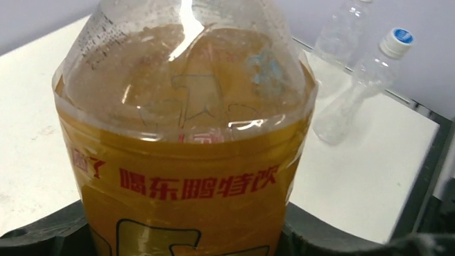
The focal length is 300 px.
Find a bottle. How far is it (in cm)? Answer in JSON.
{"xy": [375, 70], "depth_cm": 38.7}
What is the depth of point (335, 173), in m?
0.48
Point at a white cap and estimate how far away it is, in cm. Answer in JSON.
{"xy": [394, 46], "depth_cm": 35.9}
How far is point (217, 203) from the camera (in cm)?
6.4
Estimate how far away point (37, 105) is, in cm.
49.4
